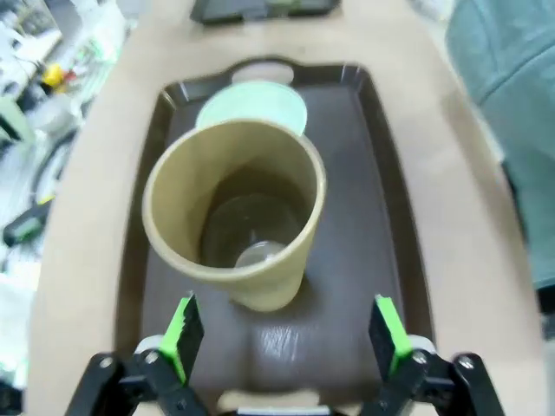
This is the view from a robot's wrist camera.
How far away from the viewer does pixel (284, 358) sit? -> 253 mm.
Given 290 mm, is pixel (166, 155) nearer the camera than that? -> Yes.
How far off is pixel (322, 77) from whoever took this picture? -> 393 mm.
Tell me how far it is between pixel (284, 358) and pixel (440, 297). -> 154 mm.
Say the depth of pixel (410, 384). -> 78 mm.
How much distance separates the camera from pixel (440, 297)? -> 262 mm.
